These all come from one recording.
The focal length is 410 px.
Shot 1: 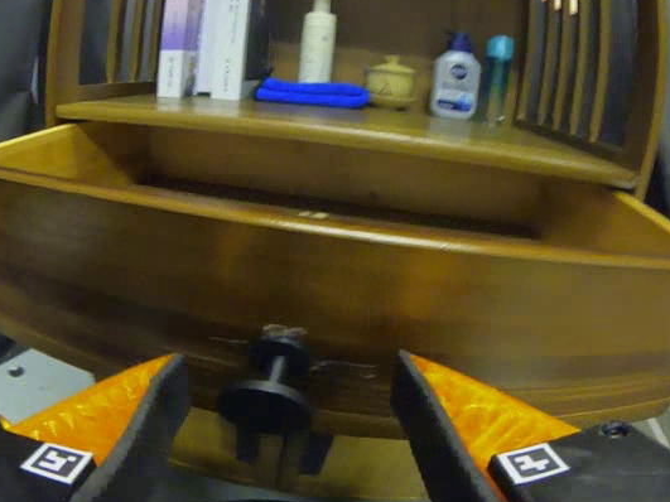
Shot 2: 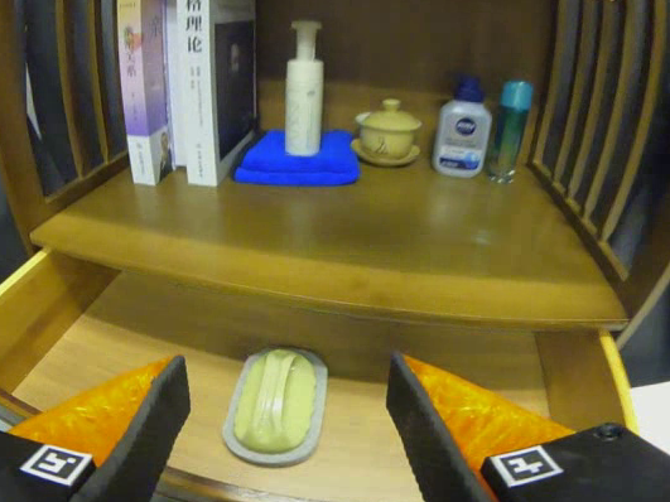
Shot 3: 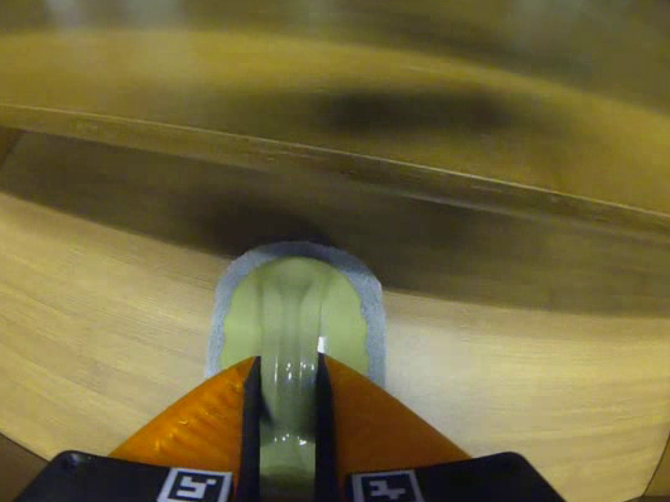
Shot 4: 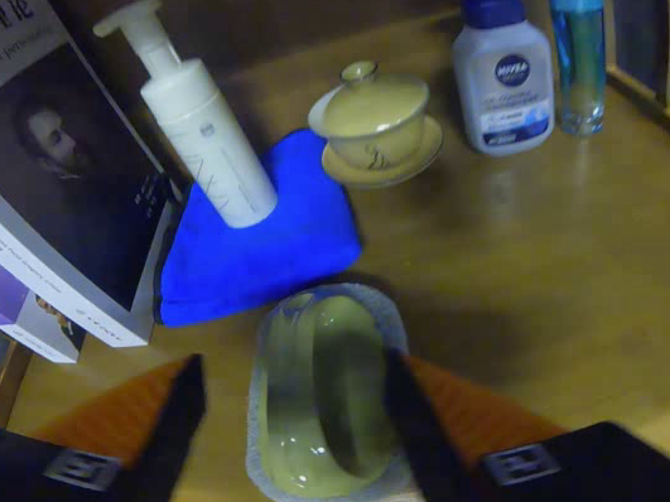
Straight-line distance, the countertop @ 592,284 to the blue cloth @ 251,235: 20 cm.
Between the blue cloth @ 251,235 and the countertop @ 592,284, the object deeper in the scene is the blue cloth.
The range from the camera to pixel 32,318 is 22 cm.
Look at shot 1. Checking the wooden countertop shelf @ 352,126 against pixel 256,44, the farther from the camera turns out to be pixel 256,44.
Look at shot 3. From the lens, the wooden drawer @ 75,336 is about 18 cm away.
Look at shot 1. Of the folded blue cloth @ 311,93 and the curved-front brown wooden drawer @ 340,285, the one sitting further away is the folded blue cloth.
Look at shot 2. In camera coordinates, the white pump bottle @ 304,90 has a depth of 43 cm.
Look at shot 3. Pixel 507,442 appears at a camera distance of 16 cm.
